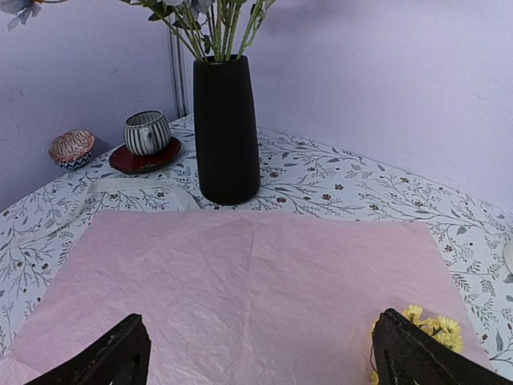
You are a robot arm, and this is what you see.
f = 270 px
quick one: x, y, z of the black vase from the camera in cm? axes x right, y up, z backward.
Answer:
[-4.2, 8.7, -34.6]
